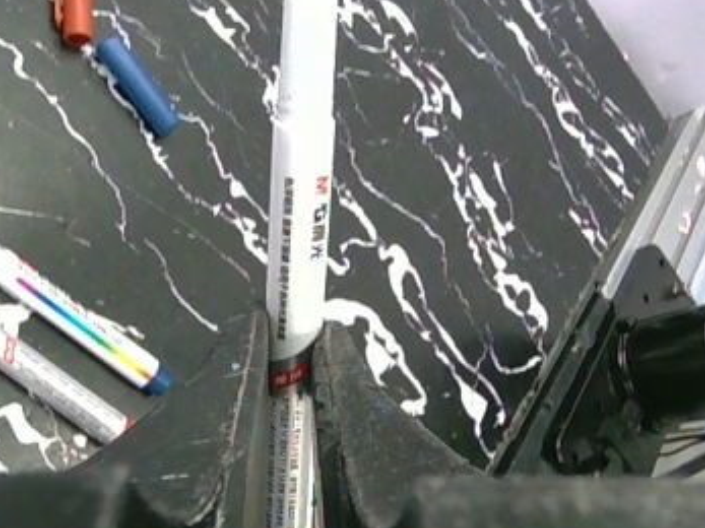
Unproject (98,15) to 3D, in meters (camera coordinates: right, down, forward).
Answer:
(-0.102, -0.100, 0.310)

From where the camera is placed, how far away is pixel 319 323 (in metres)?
0.14

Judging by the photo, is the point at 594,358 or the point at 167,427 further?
the point at 594,358

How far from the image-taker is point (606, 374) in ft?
1.49

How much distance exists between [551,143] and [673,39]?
0.672 ft

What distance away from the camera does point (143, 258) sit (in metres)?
0.29

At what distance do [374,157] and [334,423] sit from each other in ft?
1.00

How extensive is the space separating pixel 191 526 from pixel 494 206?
40.0 cm

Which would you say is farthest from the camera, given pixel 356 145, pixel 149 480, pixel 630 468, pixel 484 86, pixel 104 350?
pixel 484 86

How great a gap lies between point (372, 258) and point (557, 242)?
15.3 cm

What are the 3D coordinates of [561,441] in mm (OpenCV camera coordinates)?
(105, 90, 414)

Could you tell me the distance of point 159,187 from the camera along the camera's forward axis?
306 millimetres

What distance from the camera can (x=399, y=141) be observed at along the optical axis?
40.9 cm

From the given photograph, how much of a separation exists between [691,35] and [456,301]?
364 mm

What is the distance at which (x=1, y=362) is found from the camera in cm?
24.3

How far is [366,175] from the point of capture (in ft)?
1.27

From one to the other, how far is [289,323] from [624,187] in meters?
0.46

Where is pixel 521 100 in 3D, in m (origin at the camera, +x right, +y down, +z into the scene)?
(0.104, -0.101, 0.498)

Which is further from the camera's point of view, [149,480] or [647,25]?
[647,25]

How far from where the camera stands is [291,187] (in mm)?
124

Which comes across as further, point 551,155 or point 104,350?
point 551,155

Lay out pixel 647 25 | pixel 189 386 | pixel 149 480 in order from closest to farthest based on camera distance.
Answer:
pixel 149 480 < pixel 189 386 < pixel 647 25

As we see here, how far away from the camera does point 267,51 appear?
36.7 cm
